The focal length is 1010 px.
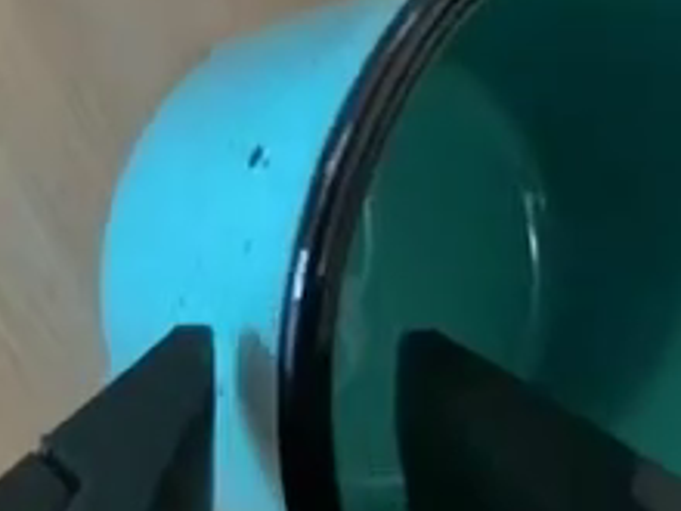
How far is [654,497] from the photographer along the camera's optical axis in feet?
0.238

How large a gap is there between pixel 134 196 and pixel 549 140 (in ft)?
0.257

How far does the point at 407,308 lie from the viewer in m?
0.194

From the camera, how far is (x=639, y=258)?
185mm

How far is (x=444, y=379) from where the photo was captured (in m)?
0.095

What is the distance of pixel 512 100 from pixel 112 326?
0.280 ft

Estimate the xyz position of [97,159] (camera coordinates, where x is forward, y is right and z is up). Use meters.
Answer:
(0.184, -0.046, 0.018)

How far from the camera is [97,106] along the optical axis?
18.3 cm

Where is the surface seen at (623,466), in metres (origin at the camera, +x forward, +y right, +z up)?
(0.077, 0.020, -0.015)

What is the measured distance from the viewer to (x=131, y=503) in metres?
0.066

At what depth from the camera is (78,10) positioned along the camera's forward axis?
7.03 inches

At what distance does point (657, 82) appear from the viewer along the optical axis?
0.550 feet

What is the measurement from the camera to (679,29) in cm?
15.6

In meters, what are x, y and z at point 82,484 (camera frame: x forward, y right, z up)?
(0.069, -0.018, -0.016)

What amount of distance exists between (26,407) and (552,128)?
4.37 inches
